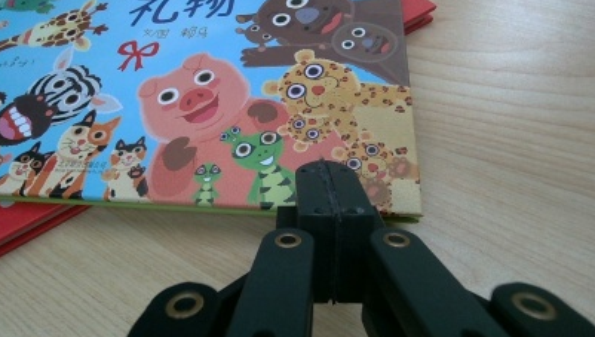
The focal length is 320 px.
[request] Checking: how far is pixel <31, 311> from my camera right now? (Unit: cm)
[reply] The camera is 12.3 centimeters from pixel <31, 311>.
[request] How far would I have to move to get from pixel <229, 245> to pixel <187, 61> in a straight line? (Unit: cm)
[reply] Best guess: 9.1 centimeters.
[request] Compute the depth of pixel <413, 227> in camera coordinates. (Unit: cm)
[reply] The camera is 12.3 centimeters from pixel <413, 227>.
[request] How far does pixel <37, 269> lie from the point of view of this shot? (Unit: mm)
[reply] 131 millimeters, roughly.
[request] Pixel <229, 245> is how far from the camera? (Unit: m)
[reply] Estimated at 0.126 meters.
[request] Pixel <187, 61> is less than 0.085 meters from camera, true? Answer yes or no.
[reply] No.
